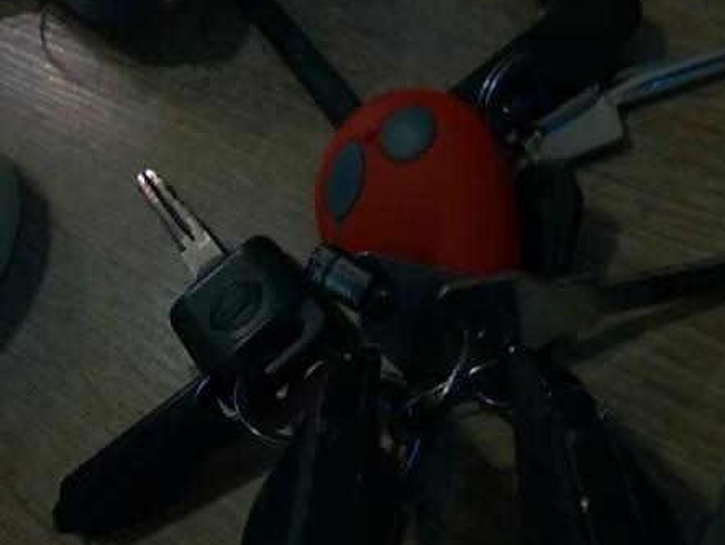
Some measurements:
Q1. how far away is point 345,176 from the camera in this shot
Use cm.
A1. 13.1 centimeters

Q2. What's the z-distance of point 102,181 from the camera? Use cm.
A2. 18.3 centimeters

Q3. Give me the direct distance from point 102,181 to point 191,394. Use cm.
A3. 8.0 centimeters

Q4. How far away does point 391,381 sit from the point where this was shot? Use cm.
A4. 11.9 centimeters

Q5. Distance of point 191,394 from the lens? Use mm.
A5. 133 millimeters

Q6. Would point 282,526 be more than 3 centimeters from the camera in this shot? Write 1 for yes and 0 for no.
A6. 1

